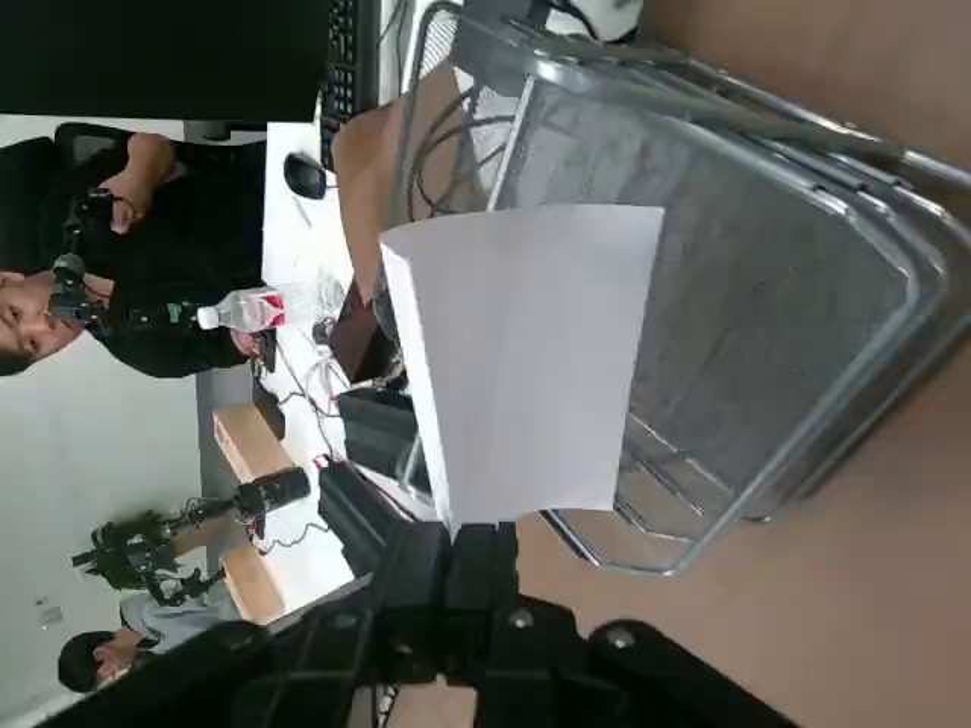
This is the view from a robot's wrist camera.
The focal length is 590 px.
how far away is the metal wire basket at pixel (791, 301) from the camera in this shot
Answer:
29.4 centimetres.
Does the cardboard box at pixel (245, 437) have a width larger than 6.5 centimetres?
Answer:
Yes.
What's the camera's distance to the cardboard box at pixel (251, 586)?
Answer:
168.4 centimetres.
